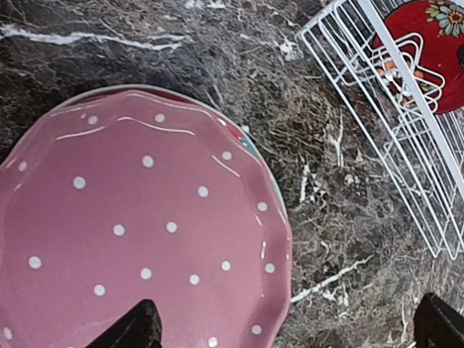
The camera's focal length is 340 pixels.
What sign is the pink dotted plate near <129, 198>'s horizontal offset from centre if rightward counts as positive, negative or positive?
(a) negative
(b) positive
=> (a) negative
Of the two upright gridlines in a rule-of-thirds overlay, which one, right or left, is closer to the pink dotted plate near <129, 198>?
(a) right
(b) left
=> (b) left
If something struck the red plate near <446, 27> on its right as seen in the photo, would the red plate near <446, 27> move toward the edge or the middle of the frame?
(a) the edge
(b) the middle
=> (b) the middle
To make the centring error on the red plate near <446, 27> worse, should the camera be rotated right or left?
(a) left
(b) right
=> (a) left
